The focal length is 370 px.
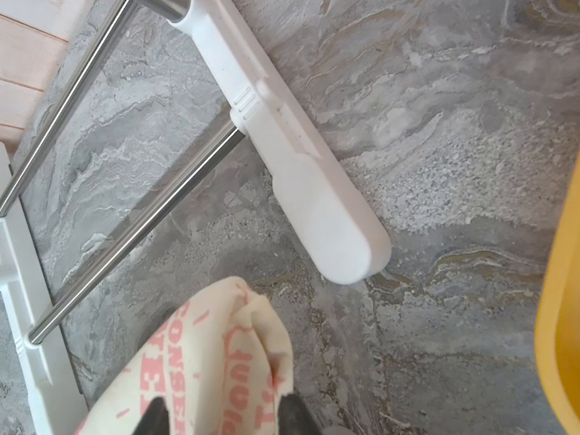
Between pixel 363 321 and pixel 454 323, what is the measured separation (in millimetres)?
50

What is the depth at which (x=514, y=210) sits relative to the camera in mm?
213

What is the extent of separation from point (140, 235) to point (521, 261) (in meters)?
0.283

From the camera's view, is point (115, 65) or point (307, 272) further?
point (115, 65)

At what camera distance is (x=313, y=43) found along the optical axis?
256 mm

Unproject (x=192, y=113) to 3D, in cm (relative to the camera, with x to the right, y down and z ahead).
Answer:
(-8.5, -8.2, 30.3)

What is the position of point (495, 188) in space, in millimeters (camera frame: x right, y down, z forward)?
(105, -15, 216)

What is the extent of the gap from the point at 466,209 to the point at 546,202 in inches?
1.33

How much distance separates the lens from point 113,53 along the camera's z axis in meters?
0.345

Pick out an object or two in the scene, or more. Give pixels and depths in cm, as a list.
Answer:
- worktop [436,80]: 22.5 cm

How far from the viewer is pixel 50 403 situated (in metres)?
0.361

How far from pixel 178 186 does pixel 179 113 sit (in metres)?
0.076

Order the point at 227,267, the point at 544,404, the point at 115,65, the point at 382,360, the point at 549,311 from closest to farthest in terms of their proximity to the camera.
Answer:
the point at 549,311 < the point at 544,404 < the point at 382,360 < the point at 227,267 < the point at 115,65

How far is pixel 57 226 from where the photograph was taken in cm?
40.8

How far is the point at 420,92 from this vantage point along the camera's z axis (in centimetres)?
22.9

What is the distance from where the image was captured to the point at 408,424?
0.783 ft

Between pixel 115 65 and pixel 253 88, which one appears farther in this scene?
pixel 115 65

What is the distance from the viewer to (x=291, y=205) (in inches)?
8.59
